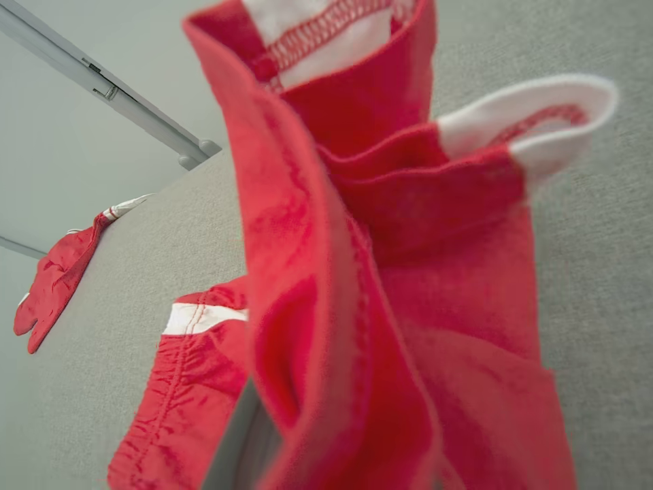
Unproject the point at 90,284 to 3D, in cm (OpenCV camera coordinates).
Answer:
(-30.1, 5.0, 41.0)

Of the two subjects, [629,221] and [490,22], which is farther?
[490,22]

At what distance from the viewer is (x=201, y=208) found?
31.6 centimetres

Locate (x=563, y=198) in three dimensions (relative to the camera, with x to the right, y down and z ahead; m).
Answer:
(0.097, -0.019, 0.141)

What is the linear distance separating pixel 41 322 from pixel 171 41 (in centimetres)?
48.2

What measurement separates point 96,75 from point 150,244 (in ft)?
1.482

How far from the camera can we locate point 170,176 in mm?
815

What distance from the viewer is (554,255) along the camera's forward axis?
0.134 m

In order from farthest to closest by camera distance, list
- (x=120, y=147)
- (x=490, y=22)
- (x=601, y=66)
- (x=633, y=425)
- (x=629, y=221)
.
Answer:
1. (x=120, y=147)
2. (x=490, y=22)
3. (x=601, y=66)
4. (x=629, y=221)
5. (x=633, y=425)

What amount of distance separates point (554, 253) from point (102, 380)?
0.343m

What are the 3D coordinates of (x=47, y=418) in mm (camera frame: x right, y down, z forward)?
(-290, 181, 326)

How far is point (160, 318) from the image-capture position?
26.9cm

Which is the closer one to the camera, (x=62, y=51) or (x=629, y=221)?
(x=629, y=221)

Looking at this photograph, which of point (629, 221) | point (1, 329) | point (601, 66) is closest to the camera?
point (629, 221)

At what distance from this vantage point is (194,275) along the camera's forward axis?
267 millimetres

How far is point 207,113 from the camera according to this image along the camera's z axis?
66.5 cm

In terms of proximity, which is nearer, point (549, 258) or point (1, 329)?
point (549, 258)

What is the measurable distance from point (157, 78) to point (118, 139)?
0.200 m

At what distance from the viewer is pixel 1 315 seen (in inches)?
40.22

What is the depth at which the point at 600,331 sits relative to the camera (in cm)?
11.7

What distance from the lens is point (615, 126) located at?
14.2 cm

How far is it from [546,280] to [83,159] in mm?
937

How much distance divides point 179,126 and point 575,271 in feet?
2.433
